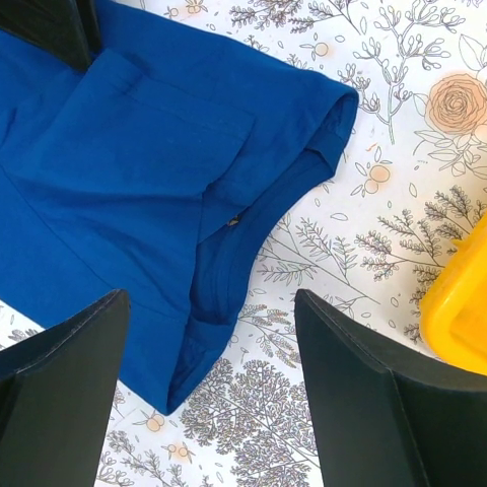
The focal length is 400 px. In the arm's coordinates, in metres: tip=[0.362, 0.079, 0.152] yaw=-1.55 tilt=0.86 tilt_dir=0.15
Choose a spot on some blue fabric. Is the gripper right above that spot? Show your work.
Blue fabric: pixel (68, 187)
Going straight down, the gripper lands at: (241, 272)
Error right in the image ≈ -0.113 m
Error up in the image ≈ 0.058 m
Image right, in the arm's axes = (cos(yaw), sin(yaw)) = (cos(-1.55), sin(-1.55)) = (0.021, -1.000)
Image up, in the arm's axes = (-sin(yaw), cos(yaw)) = (1.000, 0.021)
Move = error right × image right + error up × image up = -0.113 × (0.021, -1.000) + 0.058 × (1.000, 0.021) = (0.056, 0.114) m
Target = tip + move = (0.362, 0.079) + (0.056, 0.114) = (0.418, 0.193) m
Length of the move = √(0.056² + 0.114²) = 0.127 m
Lined up (within 0.02 m)? 0.127 ≥ 0.02, so no
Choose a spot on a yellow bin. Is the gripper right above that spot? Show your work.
Yellow bin: pixel (481, 304)
Going straight down, the gripper lands at: (241, 272)
Error right in the image ≈ 0.158 m
Error up in the image ≈ -0.020 m
Image right, in the arm's axes = (cos(yaw), sin(yaw)) = (cos(-1.55), sin(-1.55)) = (0.021, -1.000)
Image up, in the arm's axes = (-sin(yaw), cos(yaw)) = (1.000, 0.021)
Move = error right × image right + error up × image up = 0.158 × (0.021, -1.000) + (-0.020) × (1.000, 0.021) = (-0.017, -0.158) m
Target = tip + move = (0.362, 0.079) + (-0.017, -0.158) = (0.345, -0.079) m
Length of the move = √((-0.017)² + (-0.158)²) = 0.159 m
Lined up (within 0.02 m)? 0.159 ≥ 0.02, so no
